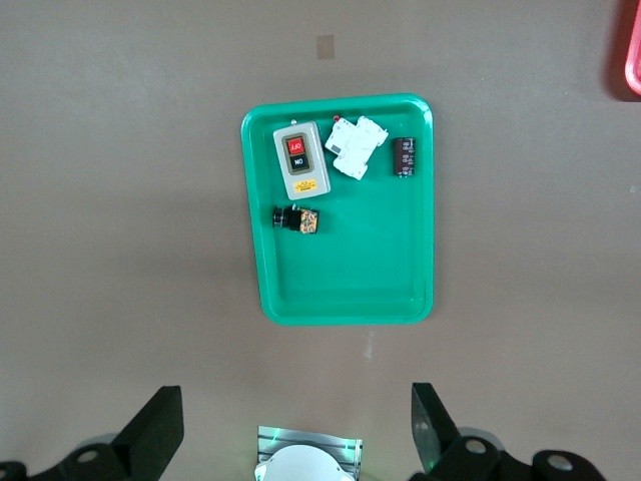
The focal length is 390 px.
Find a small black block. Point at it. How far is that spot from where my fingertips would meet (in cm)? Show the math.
Where the fingertips would meet: pixel (299, 391), depth ≈ 16.4 cm
Small black block: pixel (404, 157), depth ≈ 52.8 cm
Ahead = object depth - fingertip depth = 52.8 - 16.4 = 36.4 cm
Right of the fingertips ≈ 12.0 cm
Down from the fingertips ≈ -18.1 cm
Distance = √(ahead² + right² + down²) = √(36.4² + 12.0² + (-18.1)²) = 42.4 cm
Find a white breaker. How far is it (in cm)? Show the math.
Position in the image: (359, 147)
Edge pixels: (337, 168), (368, 118)
Size in the image = √((368 - 337)² + (168 - 118)²) = 59 px
Physical size ≈ 7.8 cm
Depth = focal length × physical size / size in the image = 390 × 7.8 / 59 = 51.6 cm
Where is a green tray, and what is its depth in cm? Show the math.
Position in the image: (351, 291)
Edge pixels: (337, 98), (340, 323)
Size in the image = √((340 - 337)² + (323 - 98)²) = 225 px
Physical size ≈ 33.2 cm
Depth = focal length × physical size / size in the image = 390 × 33.2 / 225 = 57.5 cm
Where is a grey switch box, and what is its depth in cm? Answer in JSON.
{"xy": [301, 160], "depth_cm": 52.1}
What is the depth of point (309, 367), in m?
0.667
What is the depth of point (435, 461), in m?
0.113
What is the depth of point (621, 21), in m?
0.477
